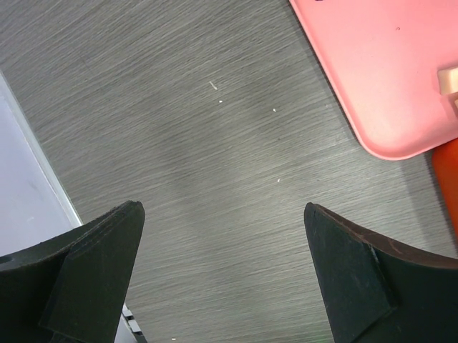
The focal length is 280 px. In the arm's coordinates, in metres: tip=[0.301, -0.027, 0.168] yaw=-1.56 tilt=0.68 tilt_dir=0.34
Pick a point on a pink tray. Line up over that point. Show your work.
Pink tray: pixel (382, 50)
Where the gripper would land: (262, 156)
Offset right in the image ≈ 0.102 m
Offset up in the image ≈ 0.099 m
Image right, in the arm's axes = (cos(yaw), sin(yaw)) = (cos(-1.56), sin(-1.56)) = (0.011, -1.000)
Image up, in the arm's axes = (-sin(yaw), cos(yaw)) = (1.000, 0.011)
Move = offset right · image right + offset up · image up = 0.102 · (0.011, -1.000) + 0.099 · (1.000, 0.011) = (0.100, -0.101) m
Goal = tip + move = (0.301, -0.027) + (0.100, -0.101) = (0.401, -0.128) m
Distance to move = √(0.100² + (-0.101)²) = 0.142 m
Lined up to begin with (within 0.02 m)? 0.142 ≥ 0.02, so no
